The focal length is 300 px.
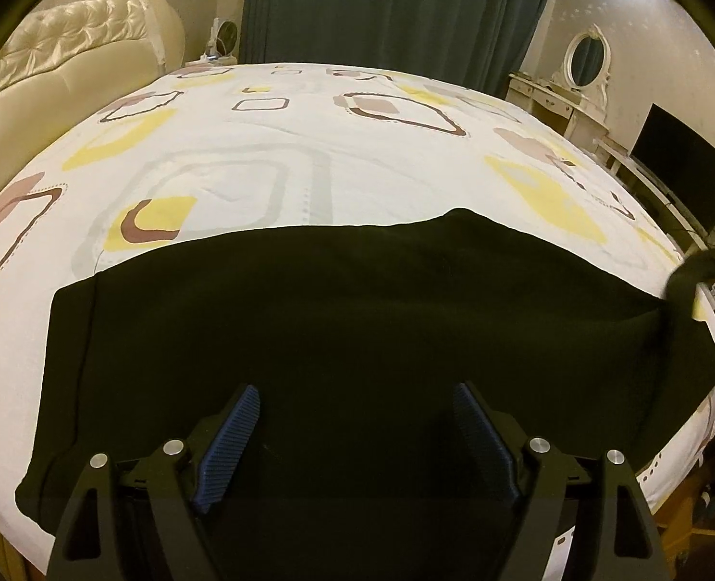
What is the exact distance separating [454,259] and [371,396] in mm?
111

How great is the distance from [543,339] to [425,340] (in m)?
0.08

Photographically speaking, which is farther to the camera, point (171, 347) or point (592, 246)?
point (592, 246)

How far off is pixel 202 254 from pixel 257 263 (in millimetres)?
38

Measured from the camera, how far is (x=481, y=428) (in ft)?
0.28

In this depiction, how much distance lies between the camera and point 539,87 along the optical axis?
1.73 m

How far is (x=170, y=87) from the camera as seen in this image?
67.2cm

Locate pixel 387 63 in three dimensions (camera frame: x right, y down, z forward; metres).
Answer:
(0.261, -2.032, 2.051)

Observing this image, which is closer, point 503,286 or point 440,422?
point 440,422

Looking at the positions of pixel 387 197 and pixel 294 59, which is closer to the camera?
pixel 387 197

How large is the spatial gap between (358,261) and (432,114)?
0.56m

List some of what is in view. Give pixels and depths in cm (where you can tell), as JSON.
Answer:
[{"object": "dark teal curtain", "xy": [382, 30]}, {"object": "padded cream headboard", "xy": [65, 59]}, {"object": "oval mirror", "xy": [586, 55]}, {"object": "bed", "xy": [306, 145], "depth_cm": 33.0}, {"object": "black pants", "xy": [354, 333], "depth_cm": 14.3}]

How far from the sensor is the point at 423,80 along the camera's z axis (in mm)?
1077

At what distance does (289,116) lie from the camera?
0.41 metres

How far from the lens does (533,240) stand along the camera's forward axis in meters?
0.22

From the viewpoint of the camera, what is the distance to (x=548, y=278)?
195mm

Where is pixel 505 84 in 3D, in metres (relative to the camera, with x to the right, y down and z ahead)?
(1.491, -2.122, 2.170)

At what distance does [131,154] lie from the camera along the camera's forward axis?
0.30 m
